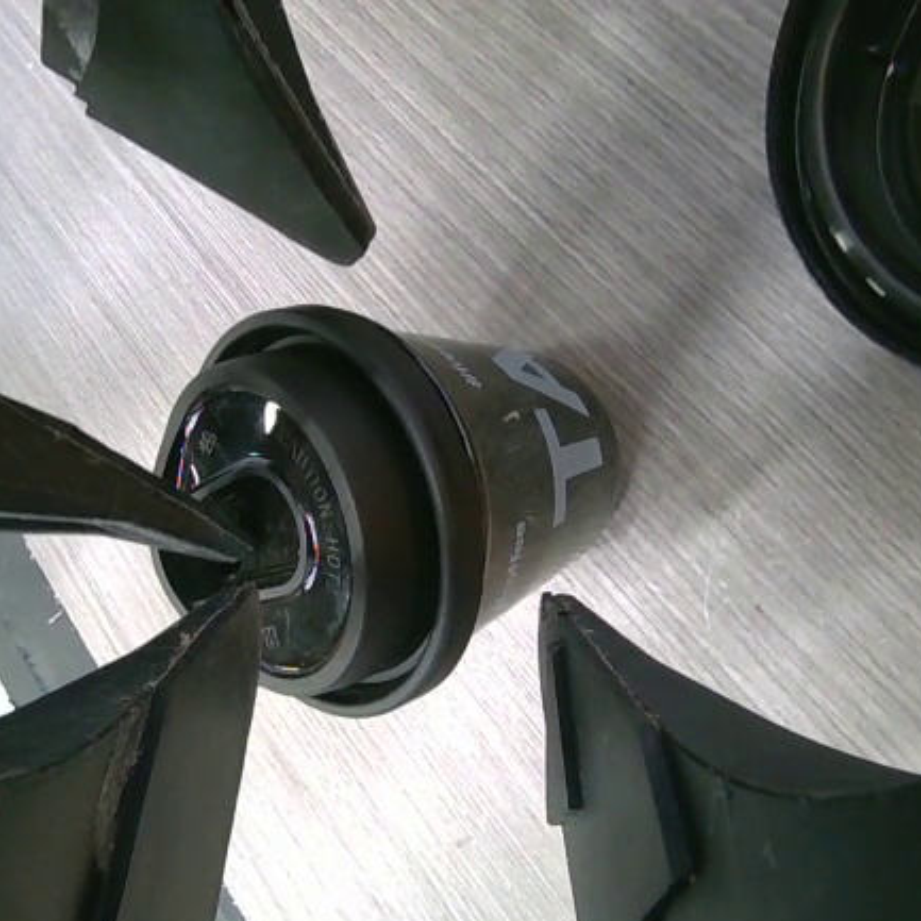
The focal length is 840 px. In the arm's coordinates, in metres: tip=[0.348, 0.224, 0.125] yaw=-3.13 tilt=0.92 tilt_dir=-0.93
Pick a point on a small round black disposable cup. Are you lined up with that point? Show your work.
Small round black disposable cup: pixel (464, 456)
Going straight down, the gripper lands at: (431, 596)
Error right in the image ≈ 0.003 m
Error up in the image ≈ 0.026 m
Image right, in the arm's axes = (cos(yaw), sin(yaw)) = (cos(-3.13), sin(-3.13)) = (-1.000, -0.012)
Image up, in the arm's axes = (-sin(yaw), cos(yaw)) = (0.012, -1.000)
Move = error right * image right + error up * image up = 0.003 * (-1.000, -0.012) + 0.026 * (0.012, -1.000) = (-0.003, -0.026) m
New position = tip + move = (0.348, 0.224) + (-0.003, -0.026) = (0.345, 0.198) m
Distance to move = sqrt((-0.003)^2 + (-0.026)^2) = 0.026 m
Lined up (within 0.02 m)? 0.026 >= 0.02, so no
